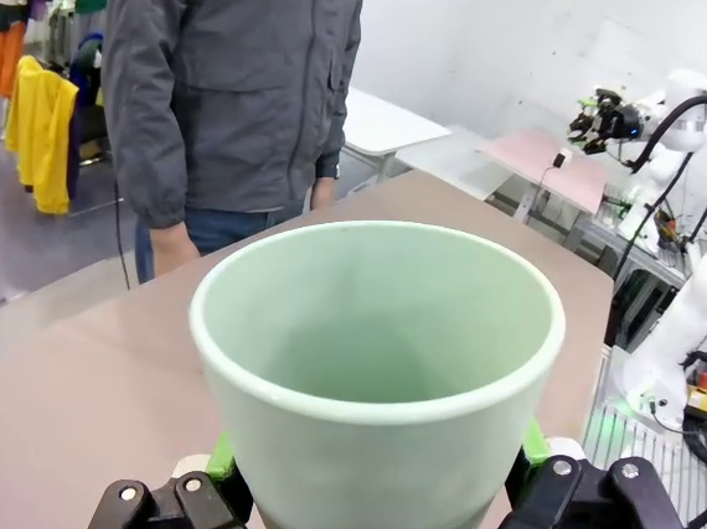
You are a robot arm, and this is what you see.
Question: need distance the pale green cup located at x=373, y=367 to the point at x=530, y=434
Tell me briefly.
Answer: 52 millimetres

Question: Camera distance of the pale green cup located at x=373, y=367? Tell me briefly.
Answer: Estimated at 137 millimetres.

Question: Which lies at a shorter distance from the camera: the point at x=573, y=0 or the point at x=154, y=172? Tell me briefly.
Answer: The point at x=154, y=172, by the look of it.

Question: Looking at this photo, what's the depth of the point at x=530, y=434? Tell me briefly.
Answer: 108 millimetres from the camera.

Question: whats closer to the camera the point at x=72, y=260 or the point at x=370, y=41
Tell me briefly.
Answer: the point at x=72, y=260

